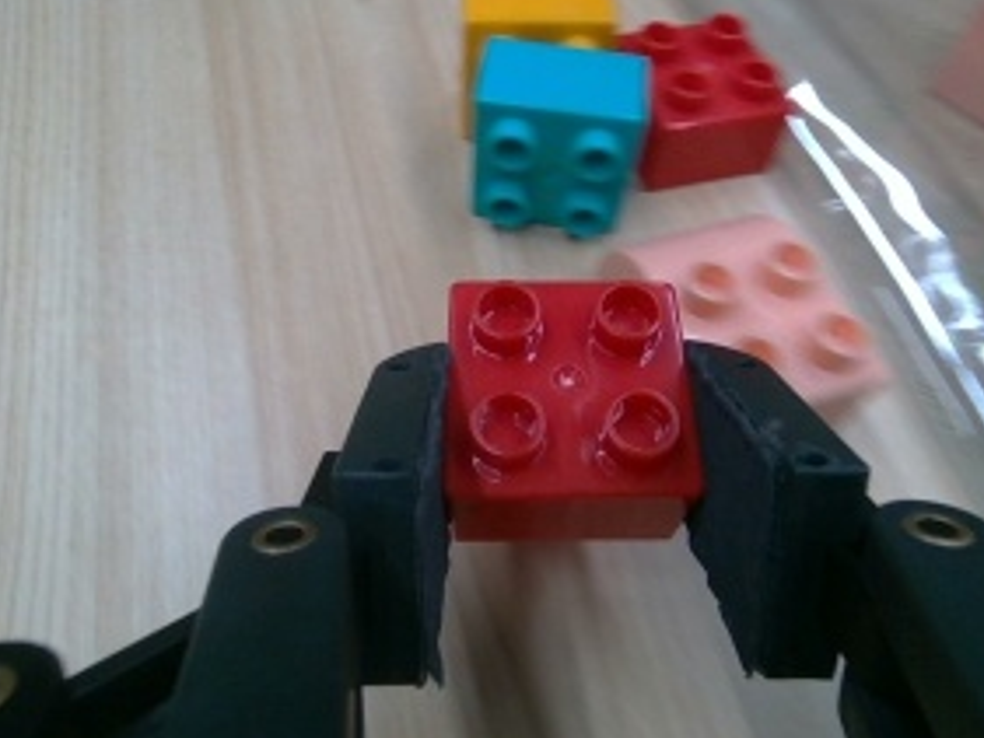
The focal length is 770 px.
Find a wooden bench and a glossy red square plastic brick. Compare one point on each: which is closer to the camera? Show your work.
Wooden bench: pixel (75, 281), depth: about 15.0 cm
Glossy red square plastic brick: pixel (569, 410), depth: about 9.2 cm
Compare the depths: 9.2 < 15.0
Answer: glossy red square plastic brick
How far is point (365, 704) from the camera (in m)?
0.113
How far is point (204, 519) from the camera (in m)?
0.127
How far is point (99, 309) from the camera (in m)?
0.147
